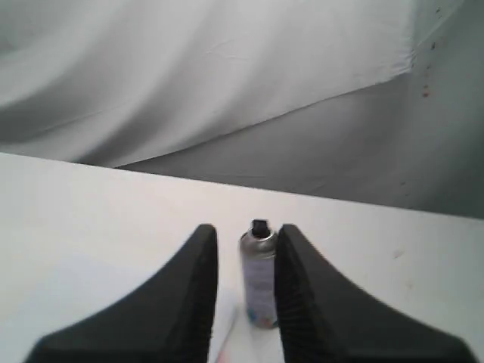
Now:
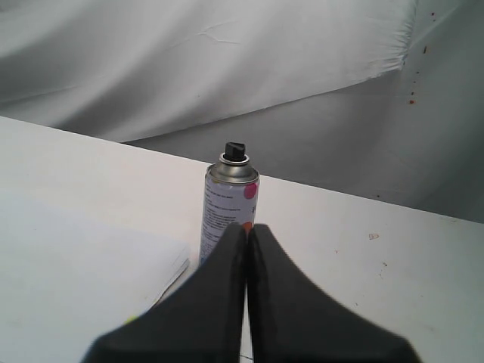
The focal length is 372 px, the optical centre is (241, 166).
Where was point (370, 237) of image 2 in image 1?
[394, 256]
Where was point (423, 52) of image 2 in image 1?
[432, 48]
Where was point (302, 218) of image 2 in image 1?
[327, 243]
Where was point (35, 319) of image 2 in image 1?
out of view
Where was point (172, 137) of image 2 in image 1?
[195, 150]
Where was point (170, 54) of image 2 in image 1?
[182, 75]
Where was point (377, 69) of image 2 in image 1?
[387, 71]
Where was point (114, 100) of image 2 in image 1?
[136, 123]
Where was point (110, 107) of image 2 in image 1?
[133, 130]
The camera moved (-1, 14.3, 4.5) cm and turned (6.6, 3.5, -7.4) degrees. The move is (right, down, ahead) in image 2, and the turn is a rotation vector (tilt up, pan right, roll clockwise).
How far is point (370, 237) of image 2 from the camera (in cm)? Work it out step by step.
In image 1: (394, 256)
Lens distortion: small
Corrected for the turn = (394, 256) rotated by (-6.6, -3.5, 7.4) degrees = (358, 318)
Disparity in y = 318 − 237 = 81 px
Pixels from centre = 318 − 166 = 152 px
Depth = (focal length × move down − pixels from centre × move ahead) ÷ disparity = (372 × 14.3 − 152 × 4.5) ÷ 81 = (5319.6 − 684) ÷ 81 = 4635.6 ÷ 81 = 57.2 cm
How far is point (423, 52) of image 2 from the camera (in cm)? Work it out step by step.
In image 1: (432, 48)
Lens distortion: small
Corrected for the turn = (432, 48) rotated by (-6.6, -3.5, 7.4) degrees = (410, 119)
Disparity in y = 119 − 52 = 67 px
Pixels from centre = 119 − 166 = -47 px
Depth = (focal length × move down − pixels from centre × move ahead) ÷ disparity = (372 × 14.3 − (-47) × 4.5) ÷ 67 = (5319.6 − (-211.5)) ÷ 67 = 5531.1 ÷ 67 = 82.6 cm
